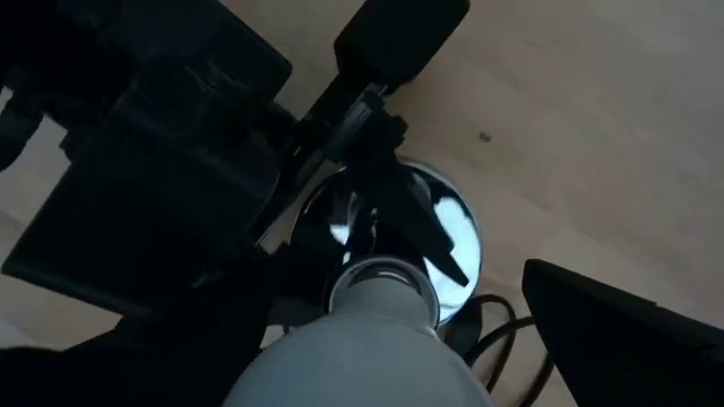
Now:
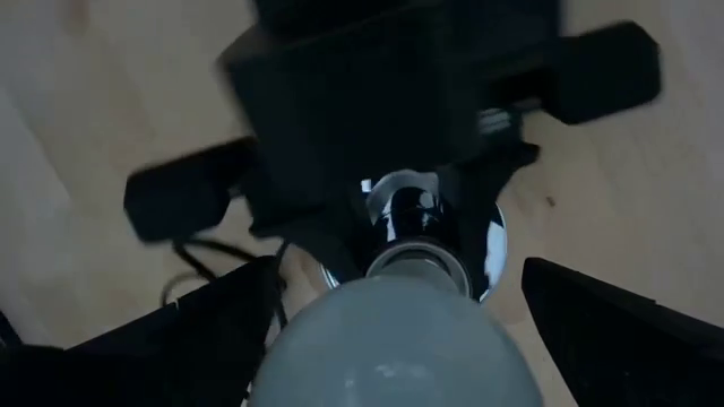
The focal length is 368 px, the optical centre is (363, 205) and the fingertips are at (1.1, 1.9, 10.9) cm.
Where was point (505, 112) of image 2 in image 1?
[362, 102]
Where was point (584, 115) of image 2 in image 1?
[411, 69]
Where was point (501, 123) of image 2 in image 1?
[365, 112]
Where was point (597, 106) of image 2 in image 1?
[416, 54]
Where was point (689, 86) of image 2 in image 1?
out of view
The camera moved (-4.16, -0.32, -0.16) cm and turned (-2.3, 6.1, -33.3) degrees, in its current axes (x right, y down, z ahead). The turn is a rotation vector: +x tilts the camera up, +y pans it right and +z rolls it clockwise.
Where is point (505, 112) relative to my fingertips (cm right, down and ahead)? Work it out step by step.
Same point in image 1: (362, 102)
Lens distortion: small
Corrected for the turn = (362, 102) rotated by (2.3, -6.1, 33.3) degrees = (386, 92)
Parallax in x = 386 − 505 = -119 px
Pixels from centre = 386 − 363 = 23 px
Depth = (focal length × move right − pixels from centre × move ahead) ÷ parallax = (368 × (-4.16) − 23 × (-0.16)) ÷ (-119) = (-1530.88 − (-3.68)) ÷ (-119) = -1527.2 ÷ (-119) = 12.8 cm
Right of the camera = (x − centre x) × depth ÷ focal length = (505 − 363) × 12.8 ÷ 368 = 4.9 cm
Down from the camera = (y − centre y) × depth ÷ focal length = (112 − 205) × 12.8 ÷ 368 = -3.2 cm
Offset = (right, down, depth) − fingertips = (4.9, -3.2, 12.8) − (1.1, 1.9, 10.9) = (3.8, -5.1, 1.9) cm
Between the fingers? no
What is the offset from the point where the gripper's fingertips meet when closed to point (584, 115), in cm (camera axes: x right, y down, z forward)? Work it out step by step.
Same point in image 1: (411, 69)
Lens distortion: small
Corrected for the turn = (411, 69) rotated by (2.3, -6.1, 33.3) degrees = (444, 93)
Parallax in x = 444 − 584 = -140 px
Pixels from centre = 444 − 363 = 81 px
Depth = (focal length × move right − pixels from centre × move ahead) ÷ parallax = (368 × (-4.16) − 81 × (-0.16)) ÷ (-140) = (-1530.88 − (-12.96)) ÷ (-140) = -1517.92 ÷ (-140) = 10.8 cm
Right of the camera = (x − centre x) × depth ÷ focal length = (584 − 363) × 10.8 ÷ 368 = 6.5 cm
Down from the camera = (y − centre y) × depth ÷ focal length = (115 − 205) × 10.8 ÷ 368 = -2.6 cm
Offset = (right, down, depth) − fingertips = (6.5, -2.6, 10.8) − (1.1, 1.9, 10.9) = (5.4, -4.5, -0.1) cm
Between the fingers? no
